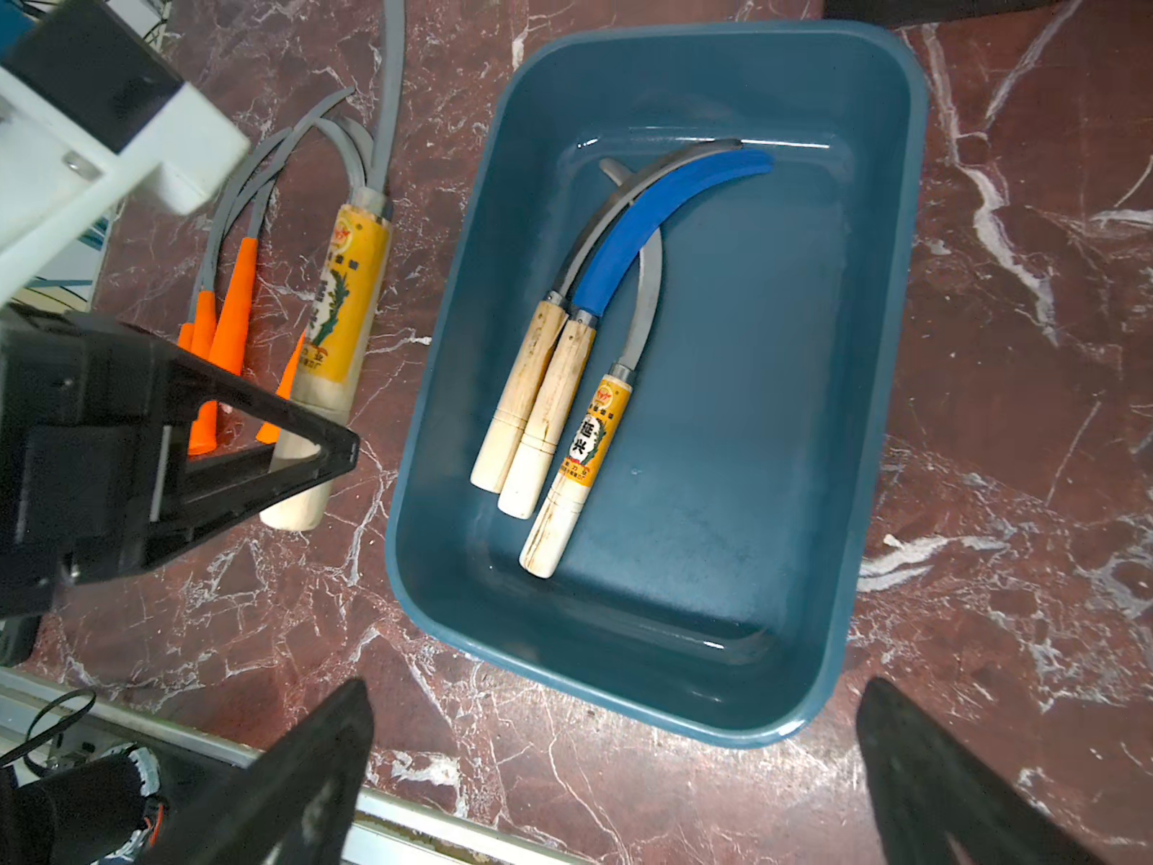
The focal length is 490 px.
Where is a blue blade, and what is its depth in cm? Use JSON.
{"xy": [716, 169], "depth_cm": 33.4}
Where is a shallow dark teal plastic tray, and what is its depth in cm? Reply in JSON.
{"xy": [687, 620], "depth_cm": 29.7}
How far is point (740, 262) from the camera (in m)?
0.327
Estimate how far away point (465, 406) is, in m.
0.325
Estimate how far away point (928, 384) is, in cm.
28.9
